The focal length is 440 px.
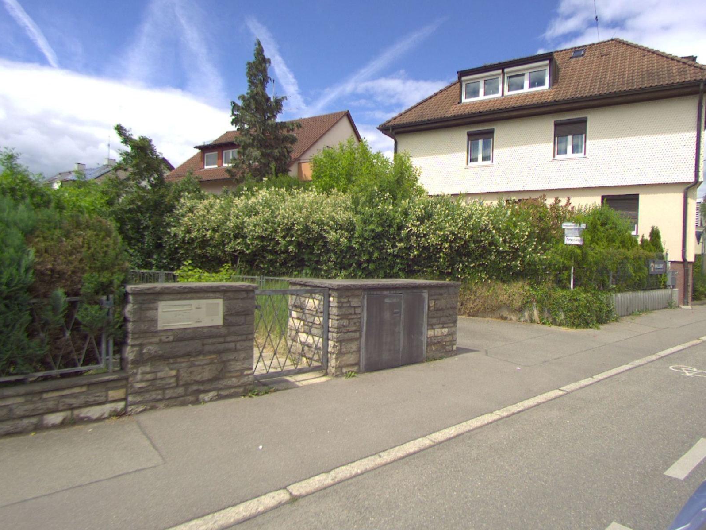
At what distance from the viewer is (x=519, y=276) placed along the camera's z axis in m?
10.3

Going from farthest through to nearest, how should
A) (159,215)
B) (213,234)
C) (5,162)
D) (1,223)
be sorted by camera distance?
(159,215) > (213,234) > (5,162) > (1,223)

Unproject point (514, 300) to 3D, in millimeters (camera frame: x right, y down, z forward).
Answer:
(3756, 793, 10098)

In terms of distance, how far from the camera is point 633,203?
49.9ft

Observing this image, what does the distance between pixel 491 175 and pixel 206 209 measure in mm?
11122

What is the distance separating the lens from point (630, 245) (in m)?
12.1

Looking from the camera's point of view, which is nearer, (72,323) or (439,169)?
(72,323)

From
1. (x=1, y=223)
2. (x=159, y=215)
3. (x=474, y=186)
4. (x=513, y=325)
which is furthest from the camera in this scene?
(x=474, y=186)

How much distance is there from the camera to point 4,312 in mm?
3580

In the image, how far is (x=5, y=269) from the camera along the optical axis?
11.7ft

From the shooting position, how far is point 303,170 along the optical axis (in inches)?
900

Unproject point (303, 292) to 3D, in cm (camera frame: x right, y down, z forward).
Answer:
(-65, 35, 577)

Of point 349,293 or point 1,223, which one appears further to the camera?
point 349,293

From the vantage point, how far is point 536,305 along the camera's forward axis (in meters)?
9.93

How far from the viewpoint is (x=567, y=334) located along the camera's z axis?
332 inches

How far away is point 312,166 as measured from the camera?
54.8ft

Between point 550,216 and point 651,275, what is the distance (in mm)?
4693

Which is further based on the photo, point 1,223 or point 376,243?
point 376,243

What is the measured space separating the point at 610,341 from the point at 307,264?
7.67 metres

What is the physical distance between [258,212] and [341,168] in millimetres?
4255

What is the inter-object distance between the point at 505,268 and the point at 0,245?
9326mm

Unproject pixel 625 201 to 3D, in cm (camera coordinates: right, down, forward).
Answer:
(975, -219, 1536)

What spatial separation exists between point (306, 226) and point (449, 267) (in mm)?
3944
